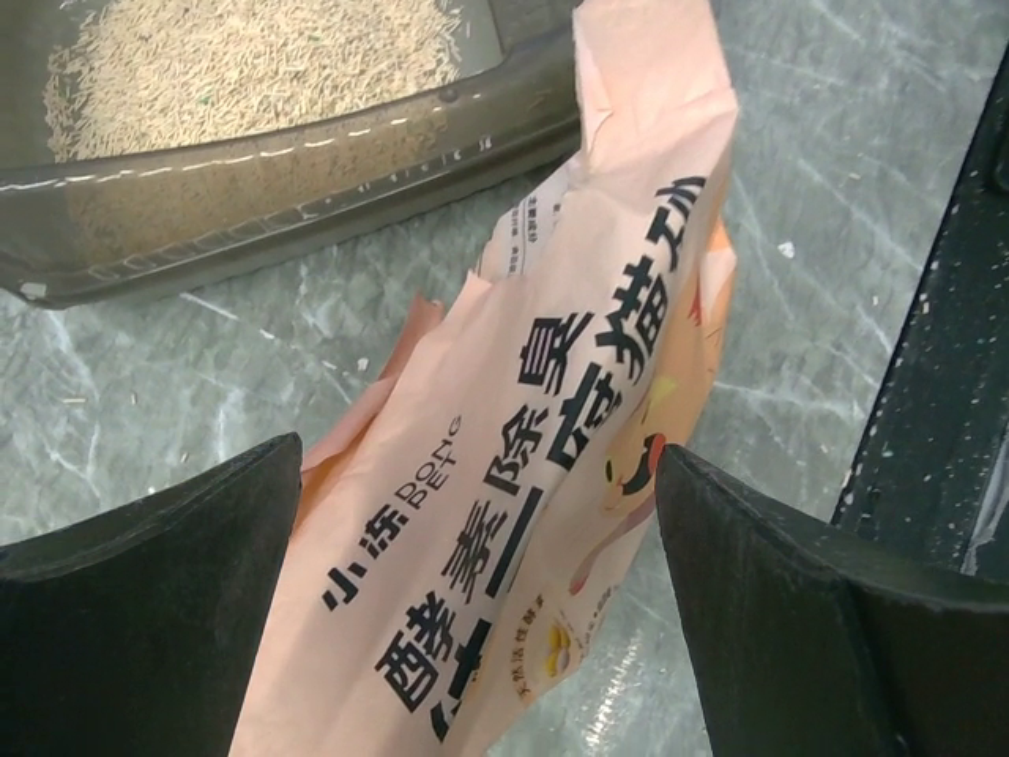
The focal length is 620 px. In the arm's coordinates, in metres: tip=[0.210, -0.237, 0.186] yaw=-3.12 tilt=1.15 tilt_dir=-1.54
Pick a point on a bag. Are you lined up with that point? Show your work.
Bag: pixel (478, 500)
Where the gripper would land if it went straight down: (482, 465)
Error right in the picture ~ 0.000 m
Error up in the picture ~ -0.010 m
Picture right, in the arm's axes = (cos(yaw), sin(yaw)) = (cos(-3.12), sin(-3.12)) = (-1.000, -0.022)
Picture up, in the arm's axes = (-sin(yaw), cos(yaw)) = (0.022, -1.000)
Move = error right * picture right + error up * picture up = 0.000 * (-1.000, -0.022) + (-0.010) * (0.022, -1.000) = (0.000, 0.010) m
Target = tip + move = (0.210, -0.237) + (0.000, 0.010) = (0.210, -0.227) m
Length of the move = sqrt(0.000**2 + 0.010**2) = 0.010 m
Lined up (within 0.02 m)? 0.010 < 0.02, so yes
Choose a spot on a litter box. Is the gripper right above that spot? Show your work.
Litter box: pixel (160, 221)
Where the gripper would land if it went straight down: (482, 465)
Error right in the picture ~ -0.149 m
Error up in the picture ~ 0.115 m
Picture right, in the arm's axes = (cos(yaw), sin(yaw)) = (cos(-3.12), sin(-3.12)) = (-1.000, -0.022)
Picture up, in the arm's axes = (-sin(yaw), cos(yaw)) = (0.022, -1.000)
Move = error right * picture right + error up * picture up = -0.149 * (-1.000, -0.022) + 0.115 * (0.022, -1.000) = (0.152, -0.112) m
Target = tip + move = (0.210, -0.237) + (0.152, -0.112) = (0.362, -0.349) m
Length of the move = sqrt(0.152**2 + (-0.112)**2) = 0.189 m
Lined up (within 0.02 m)? 0.189 >= 0.02, so no
